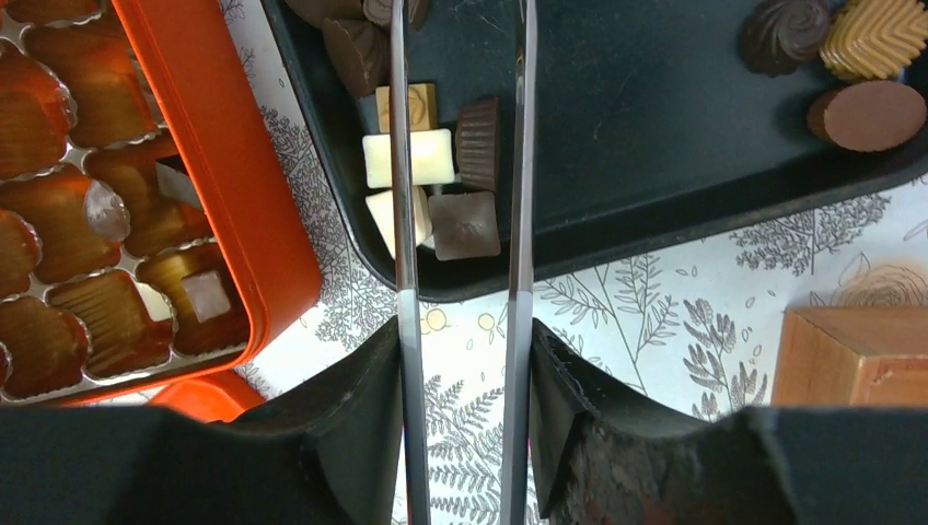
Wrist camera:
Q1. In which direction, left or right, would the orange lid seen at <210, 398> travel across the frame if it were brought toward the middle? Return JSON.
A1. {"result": "right"}

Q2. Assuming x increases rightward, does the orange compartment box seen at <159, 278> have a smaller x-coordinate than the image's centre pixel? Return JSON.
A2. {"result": "yes"}

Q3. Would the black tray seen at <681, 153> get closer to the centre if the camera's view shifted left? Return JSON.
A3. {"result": "no"}

